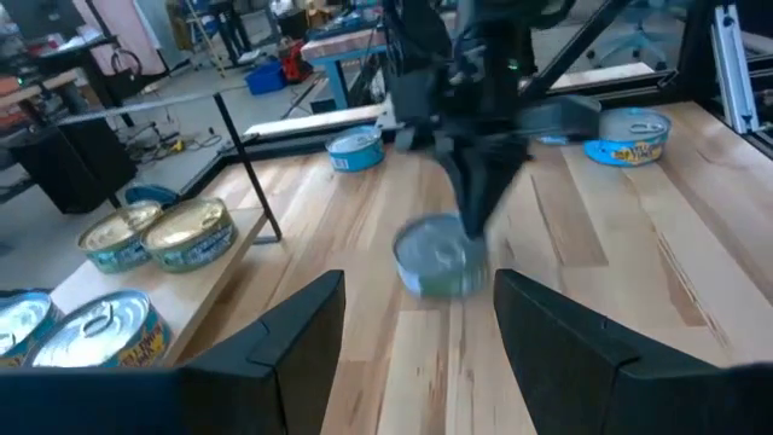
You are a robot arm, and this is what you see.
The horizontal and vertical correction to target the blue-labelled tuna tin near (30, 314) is 11.8 inches left and 4.8 inches down.
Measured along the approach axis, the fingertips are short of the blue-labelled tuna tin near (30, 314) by 6.7 inches.
